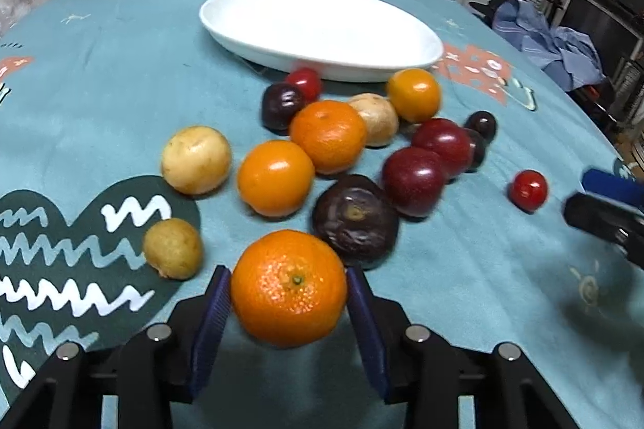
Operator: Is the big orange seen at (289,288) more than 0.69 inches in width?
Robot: yes
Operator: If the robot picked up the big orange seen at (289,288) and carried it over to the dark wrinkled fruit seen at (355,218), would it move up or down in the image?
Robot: up
